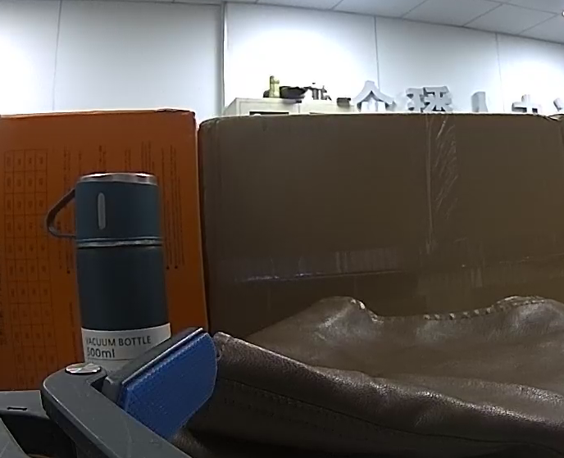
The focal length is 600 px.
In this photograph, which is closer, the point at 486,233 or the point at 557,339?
the point at 557,339

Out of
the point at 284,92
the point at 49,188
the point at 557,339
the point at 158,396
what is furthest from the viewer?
the point at 284,92

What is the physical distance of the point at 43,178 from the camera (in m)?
0.471

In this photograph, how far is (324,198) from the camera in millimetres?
507

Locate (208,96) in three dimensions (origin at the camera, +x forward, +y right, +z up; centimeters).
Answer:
(400.9, -50.7, 87.0)

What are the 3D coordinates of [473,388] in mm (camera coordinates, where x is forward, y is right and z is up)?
(227, 73, -64)

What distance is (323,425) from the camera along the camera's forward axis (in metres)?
0.211

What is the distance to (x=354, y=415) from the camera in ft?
0.680

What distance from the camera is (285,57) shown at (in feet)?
13.602

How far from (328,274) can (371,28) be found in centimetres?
415.4

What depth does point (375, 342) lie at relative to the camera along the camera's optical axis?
30.9 cm

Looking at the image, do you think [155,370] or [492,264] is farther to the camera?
[492,264]

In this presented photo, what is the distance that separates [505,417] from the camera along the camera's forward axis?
0.197m

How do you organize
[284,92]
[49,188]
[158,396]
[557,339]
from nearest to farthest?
[158,396]
[557,339]
[49,188]
[284,92]

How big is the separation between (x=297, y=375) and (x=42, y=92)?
396.5 centimetres

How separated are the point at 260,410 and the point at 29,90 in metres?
3.979

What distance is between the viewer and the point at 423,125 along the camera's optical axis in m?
0.523

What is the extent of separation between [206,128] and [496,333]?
0.295 metres

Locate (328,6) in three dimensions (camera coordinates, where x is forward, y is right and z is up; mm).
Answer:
(4167, 293, 1580)

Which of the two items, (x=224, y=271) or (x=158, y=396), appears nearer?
(x=158, y=396)

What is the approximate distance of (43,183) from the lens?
0.471 m

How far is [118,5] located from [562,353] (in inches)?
162.73

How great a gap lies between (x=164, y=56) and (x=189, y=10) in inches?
15.04
